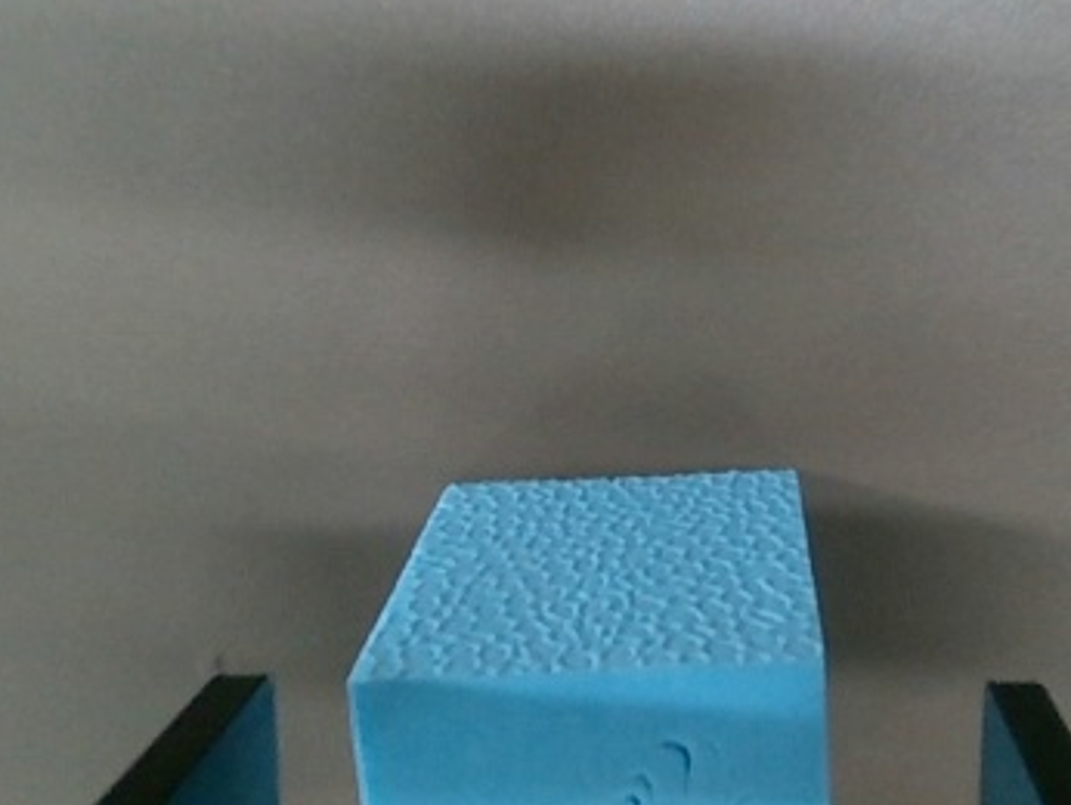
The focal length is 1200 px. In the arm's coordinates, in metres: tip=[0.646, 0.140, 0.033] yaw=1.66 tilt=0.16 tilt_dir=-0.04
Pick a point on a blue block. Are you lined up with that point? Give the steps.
Blue block: at (586, 685)
Going straight down, the gripper lands at: (633, 705)
Gap right in the image: about -0.003 m
Gap up in the image: about 0.019 m
Image right, in the arm's axes = (cos(yaw), sin(yaw)) = (cos(1.66), sin(1.66)) = (-0.089, 0.996)
Image up, in the arm's axes = (-sin(yaw), cos(yaw)) = (-0.996, -0.089)
Move = gap right * image right + gap up * image up = -0.003 * (-0.089, 0.996) + 0.019 * (-0.996, -0.089) = (-0.019, -0.005) m
Target = tip + move = (0.646, 0.140) + (-0.019, -0.005) = (0.627, 0.135) m
Distance to move = sqrt((-0.019)^2 + (-0.005)^2) = 0.01965 m
Lined up (within 0.02 m)? 0.01965 < 0.02, so yes
